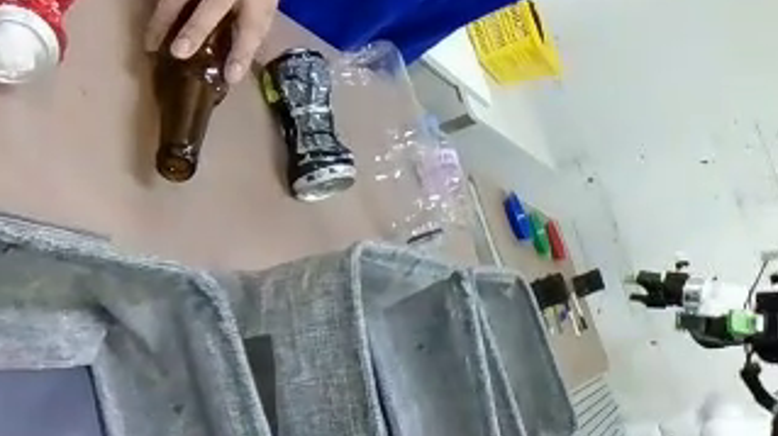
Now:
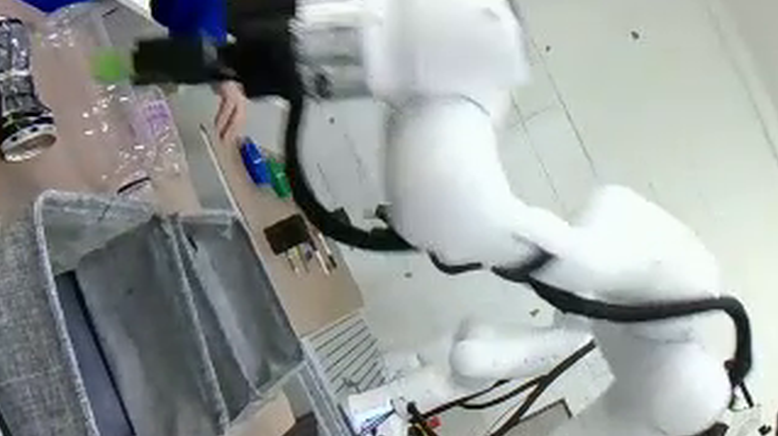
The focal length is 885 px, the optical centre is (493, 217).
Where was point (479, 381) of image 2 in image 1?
out of view
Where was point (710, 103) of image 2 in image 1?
out of view
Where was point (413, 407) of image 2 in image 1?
out of view
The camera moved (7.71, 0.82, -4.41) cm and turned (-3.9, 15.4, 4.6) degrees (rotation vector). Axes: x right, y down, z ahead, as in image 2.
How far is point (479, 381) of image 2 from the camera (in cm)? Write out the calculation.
In image 1: out of view, so can't triangulate
Estimated depth ≈ 222.4 cm
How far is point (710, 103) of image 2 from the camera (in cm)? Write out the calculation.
In image 1: out of view, so can't triangulate
Estimated depth ≈ 368.5 cm
